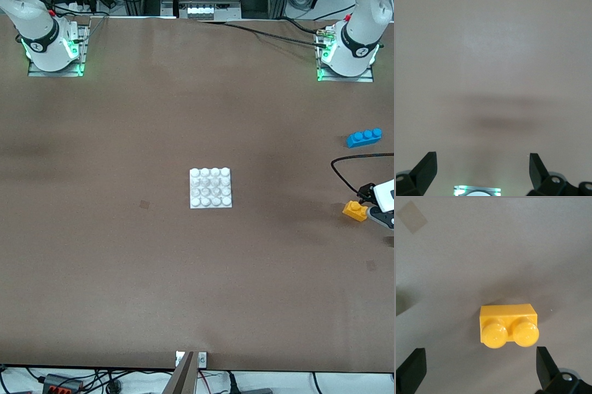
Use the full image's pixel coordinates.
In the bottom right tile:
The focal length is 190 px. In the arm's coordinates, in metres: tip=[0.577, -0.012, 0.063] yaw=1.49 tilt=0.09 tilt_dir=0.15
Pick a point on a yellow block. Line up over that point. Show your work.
Yellow block: at (507, 326)
Spot straight below the gripper: (482, 340)
Gap right in the picture ~ 0.027 m
Gap up in the picture ~ 0.005 m
Picture right, in the arm's axes = (cos(yaw), sin(yaw)) = (cos(1.49), sin(1.49)) = (0.081, 0.997)
Picture up, in the arm's axes = (-sin(yaw), cos(yaw)) = (-0.997, 0.081)
Move = gap right * picture right + gap up * picture up = 0.027 * (0.081, 0.997) + 0.005 * (-0.997, 0.081) = (-0.003, 0.027) m
Target = tip + move = (0.577, -0.012) + (-0.003, 0.027) = (0.574, 0.015) m
Distance to move = sqrt((-0.003)**2 + 0.027**2) = 0.027 m
Already lined up (within 0.02 m)? 0.027 >= 0.02, so no
